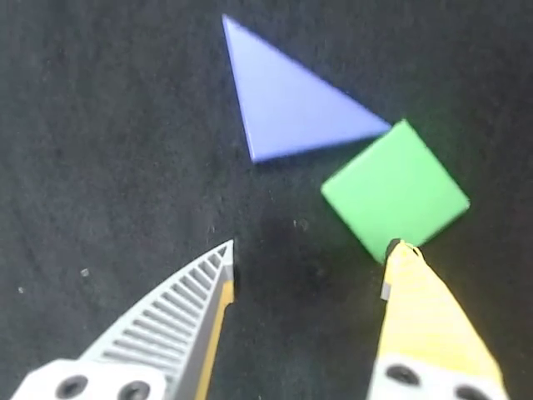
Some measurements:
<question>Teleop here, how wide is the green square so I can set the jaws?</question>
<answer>Around 0.037 m.</answer>
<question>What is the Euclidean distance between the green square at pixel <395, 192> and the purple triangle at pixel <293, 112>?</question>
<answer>Around 0.044 m.</answer>
